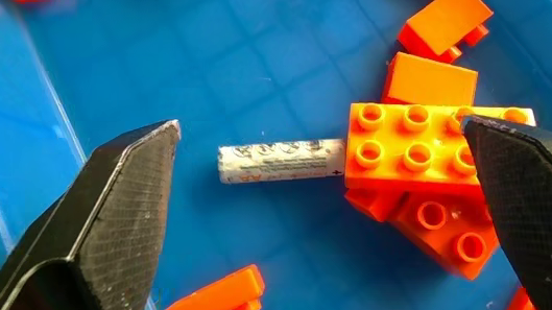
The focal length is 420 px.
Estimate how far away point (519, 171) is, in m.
0.078
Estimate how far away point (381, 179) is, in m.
0.131
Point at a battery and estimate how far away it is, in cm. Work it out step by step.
Location: (320, 157)
Opposite edges: (280, 142), (283, 179)
Size in pixels = √((283 - 280)² + (179 - 142)²) = 37 px
True size ≈ 1.4 cm
Depth = focal length · true size / size in pixels = 420 · 1.4 / 37 = 15.9 cm
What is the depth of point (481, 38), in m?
0.168
